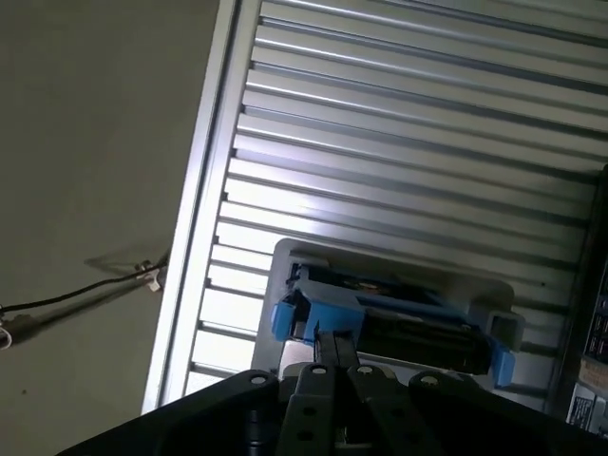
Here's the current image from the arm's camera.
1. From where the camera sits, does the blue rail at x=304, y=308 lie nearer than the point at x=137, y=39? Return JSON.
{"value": true}
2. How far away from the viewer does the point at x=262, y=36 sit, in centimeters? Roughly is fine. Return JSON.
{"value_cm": 34}
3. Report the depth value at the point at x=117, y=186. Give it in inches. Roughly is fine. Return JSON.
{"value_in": 44}
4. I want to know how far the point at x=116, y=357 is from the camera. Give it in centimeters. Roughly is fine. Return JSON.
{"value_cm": 114}
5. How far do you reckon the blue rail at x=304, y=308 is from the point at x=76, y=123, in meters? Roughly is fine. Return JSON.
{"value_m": 1.21}
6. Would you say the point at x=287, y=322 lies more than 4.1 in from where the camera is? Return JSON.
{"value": true}
